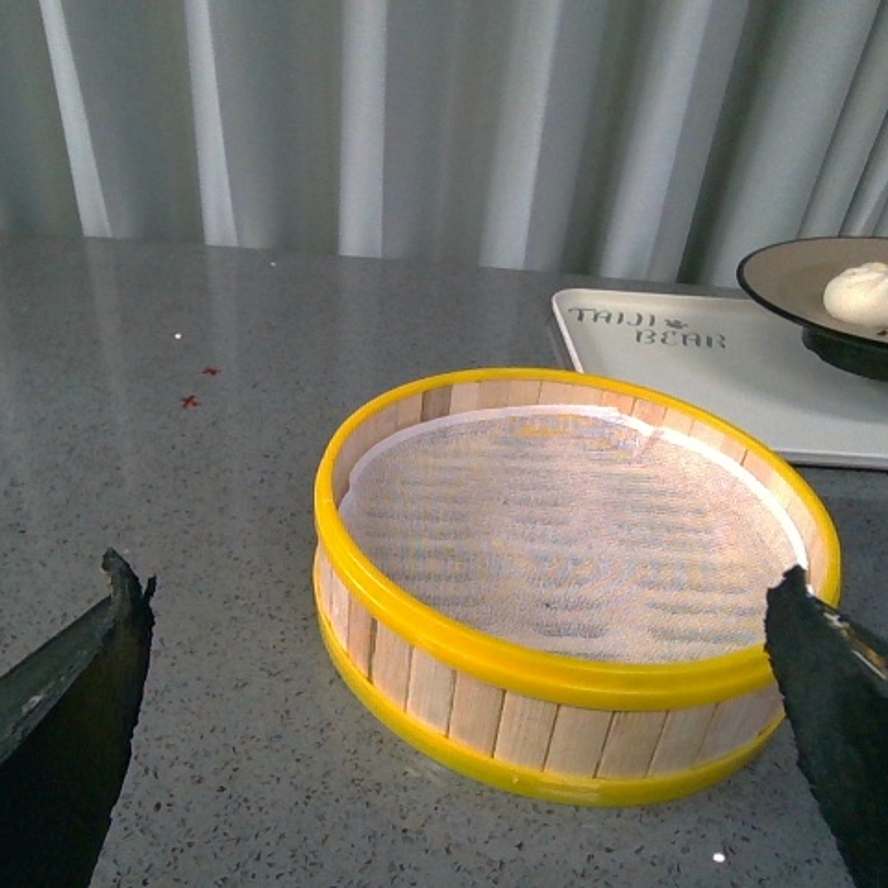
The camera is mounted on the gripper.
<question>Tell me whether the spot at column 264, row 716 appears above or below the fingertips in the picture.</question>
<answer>below</answer>
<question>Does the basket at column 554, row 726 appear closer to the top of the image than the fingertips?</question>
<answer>no</answer>
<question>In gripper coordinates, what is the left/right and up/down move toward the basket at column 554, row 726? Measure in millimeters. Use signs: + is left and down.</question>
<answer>[-47, 130]</answer>
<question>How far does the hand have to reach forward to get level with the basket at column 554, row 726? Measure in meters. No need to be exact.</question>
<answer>0.09</answer>
